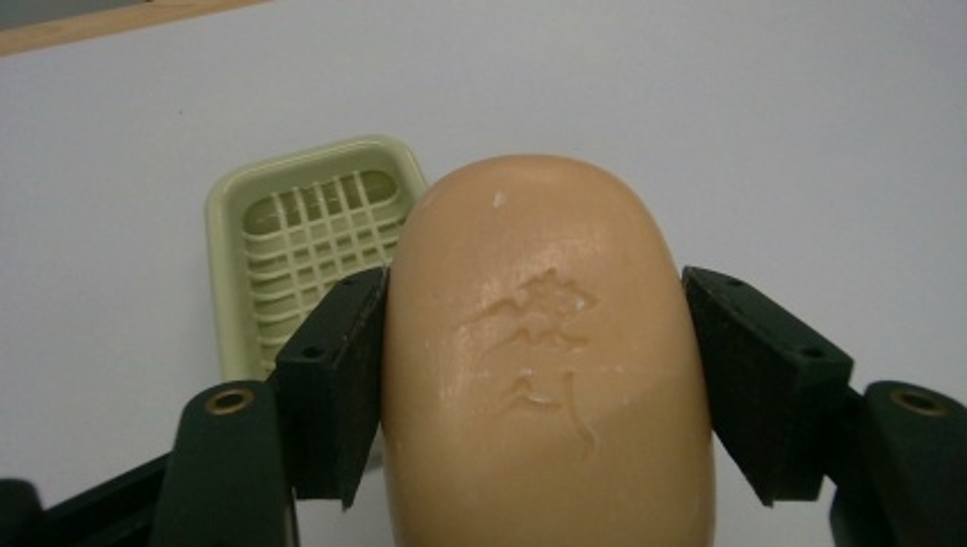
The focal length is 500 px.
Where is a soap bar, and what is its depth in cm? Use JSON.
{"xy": [548, 431], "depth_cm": 7.0}
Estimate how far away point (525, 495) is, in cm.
6.8
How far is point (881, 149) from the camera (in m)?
0.256
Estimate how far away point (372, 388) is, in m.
0.082
